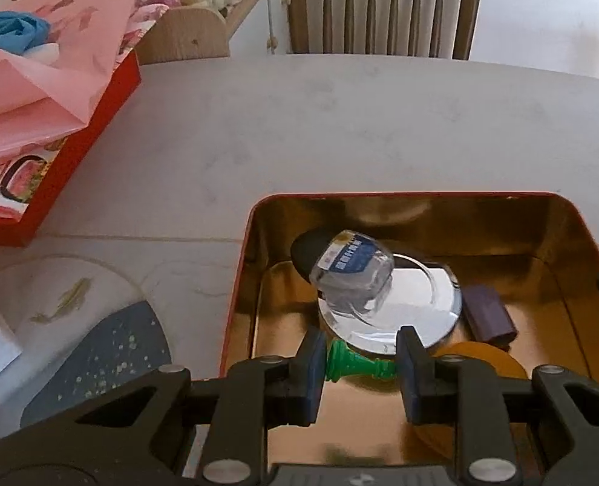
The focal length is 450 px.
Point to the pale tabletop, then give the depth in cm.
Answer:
(365,130), 39.7 cm

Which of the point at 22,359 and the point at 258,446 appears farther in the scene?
the point at 22,359

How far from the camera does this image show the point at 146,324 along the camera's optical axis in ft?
0.878

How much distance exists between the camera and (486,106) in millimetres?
417

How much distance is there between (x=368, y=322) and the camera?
0.732 ft

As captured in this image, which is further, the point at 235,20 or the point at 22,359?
the point at 235,20

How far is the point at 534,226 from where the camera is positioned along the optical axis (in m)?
0.246

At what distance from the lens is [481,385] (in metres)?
0.085

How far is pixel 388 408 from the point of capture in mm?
217

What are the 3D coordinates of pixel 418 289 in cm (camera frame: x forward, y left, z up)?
(23.3, -6.3, -2.5)

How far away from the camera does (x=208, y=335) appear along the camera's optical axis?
0.261m

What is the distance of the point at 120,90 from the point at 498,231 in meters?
0.418

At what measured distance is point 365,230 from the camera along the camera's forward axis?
25.9 centimetres

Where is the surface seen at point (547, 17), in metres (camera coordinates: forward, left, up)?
(0.958, -0.640, 0.601)

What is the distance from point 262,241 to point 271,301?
0.121 ft

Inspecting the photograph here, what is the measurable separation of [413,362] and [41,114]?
23.4cm

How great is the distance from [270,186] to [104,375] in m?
0.187
